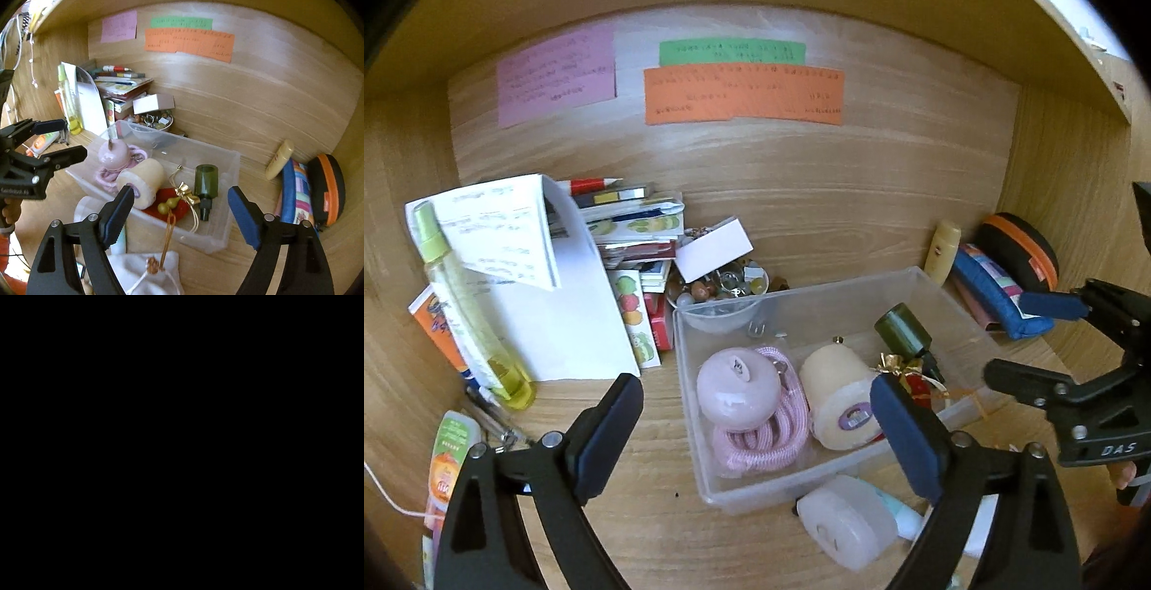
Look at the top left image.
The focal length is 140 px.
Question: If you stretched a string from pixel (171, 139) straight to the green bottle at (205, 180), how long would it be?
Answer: 9.9 cm

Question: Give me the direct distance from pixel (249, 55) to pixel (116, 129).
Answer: 31.0 cm

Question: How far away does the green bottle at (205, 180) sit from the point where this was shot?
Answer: 22.8 cm

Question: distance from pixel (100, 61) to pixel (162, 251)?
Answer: 53.2 cm

